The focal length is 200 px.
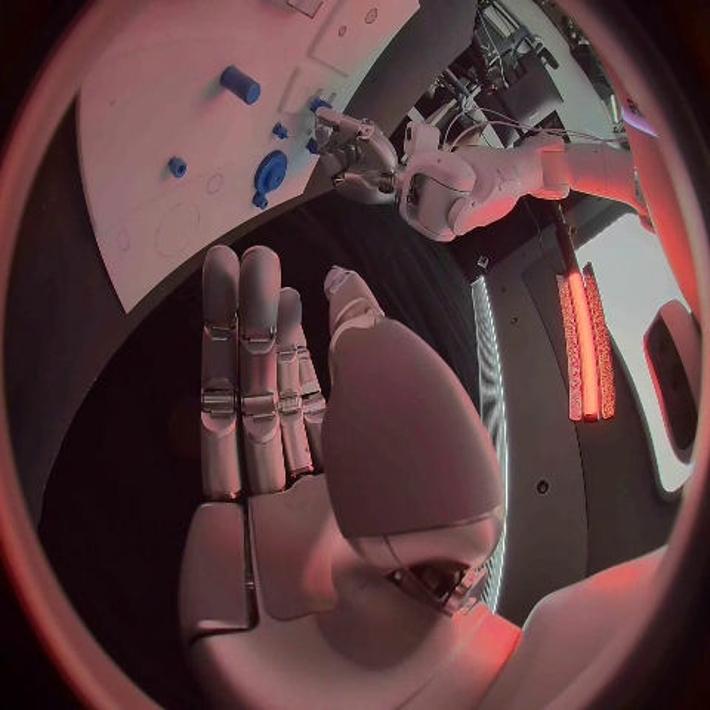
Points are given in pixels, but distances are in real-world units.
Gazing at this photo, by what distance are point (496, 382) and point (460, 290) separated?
1.095m

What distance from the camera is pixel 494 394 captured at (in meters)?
1.465

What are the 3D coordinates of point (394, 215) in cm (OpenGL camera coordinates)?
(40.3, 99.7, -159.2)

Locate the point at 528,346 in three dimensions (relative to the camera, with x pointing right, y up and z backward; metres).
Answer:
(1.651, 0.061, -1.399)

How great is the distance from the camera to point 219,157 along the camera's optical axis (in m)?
0.152

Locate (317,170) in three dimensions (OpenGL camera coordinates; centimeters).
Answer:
(-7.3, 34.0, -38.4)

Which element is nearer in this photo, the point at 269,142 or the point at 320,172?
the point at 269,142

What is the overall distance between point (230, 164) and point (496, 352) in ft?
7.333

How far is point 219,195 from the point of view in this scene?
19.5 cm

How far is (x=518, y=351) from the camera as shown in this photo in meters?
1.475

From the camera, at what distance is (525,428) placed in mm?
1090

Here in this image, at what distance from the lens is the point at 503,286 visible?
2.103 m

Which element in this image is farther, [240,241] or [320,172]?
[320,172]

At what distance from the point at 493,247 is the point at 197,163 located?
3415 millimetres

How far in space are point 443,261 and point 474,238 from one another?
3.081ft

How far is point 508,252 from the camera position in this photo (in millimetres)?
2310

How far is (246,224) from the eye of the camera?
30.4cm

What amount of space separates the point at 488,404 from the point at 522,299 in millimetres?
1164

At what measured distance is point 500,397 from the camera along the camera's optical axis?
1.405 meters

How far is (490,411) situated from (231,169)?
1.895m

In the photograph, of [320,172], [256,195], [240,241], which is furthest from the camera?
[320,172]

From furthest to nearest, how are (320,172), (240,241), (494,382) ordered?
(494,382) → (320,172) → (240,241)

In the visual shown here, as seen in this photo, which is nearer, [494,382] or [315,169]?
[315,169]
